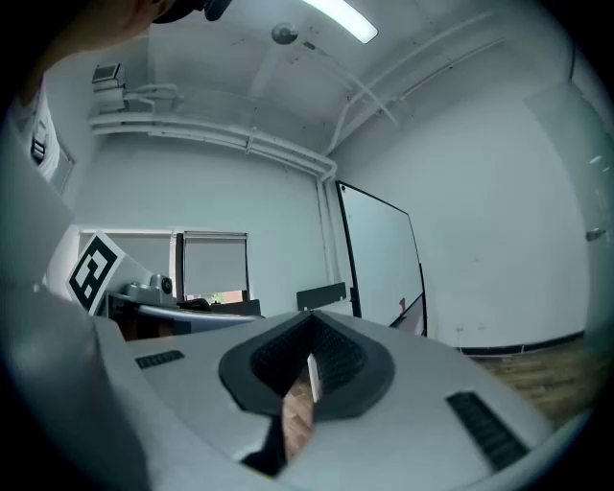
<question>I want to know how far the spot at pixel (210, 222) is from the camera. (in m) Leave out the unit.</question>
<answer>1.43</answer>
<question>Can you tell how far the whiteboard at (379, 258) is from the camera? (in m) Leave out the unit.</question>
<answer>0.80</answer>
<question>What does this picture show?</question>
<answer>A fisheye view from a gripper camera of a white-walled room with a whiteboard, windows with blinds, and pipes running along the walls and ceiling.</answer>
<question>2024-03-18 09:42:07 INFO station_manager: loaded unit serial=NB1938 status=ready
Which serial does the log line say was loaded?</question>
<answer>The log line says the loaded unit's serial is NB1938.</answer>
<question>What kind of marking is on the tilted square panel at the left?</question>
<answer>A black and white fiducial-style pattern</answer>
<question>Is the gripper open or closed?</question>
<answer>Slightly open, with a narrow gap</answer>
